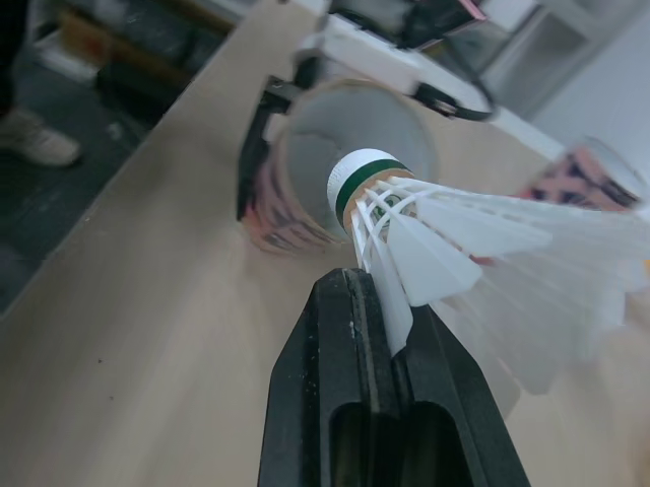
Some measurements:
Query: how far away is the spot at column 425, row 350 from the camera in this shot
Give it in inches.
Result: The depth is 2.5 in.
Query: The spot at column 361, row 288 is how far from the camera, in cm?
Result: Maybe 7.5 cm.
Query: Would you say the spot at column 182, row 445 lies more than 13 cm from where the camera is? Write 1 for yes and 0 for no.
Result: 1
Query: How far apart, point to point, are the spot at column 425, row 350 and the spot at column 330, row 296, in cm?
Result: About 1.9 cm, straight-line.
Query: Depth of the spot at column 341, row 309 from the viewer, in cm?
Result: The depth is 7.0 cm.
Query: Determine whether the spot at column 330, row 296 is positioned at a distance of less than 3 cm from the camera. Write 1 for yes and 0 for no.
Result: 0
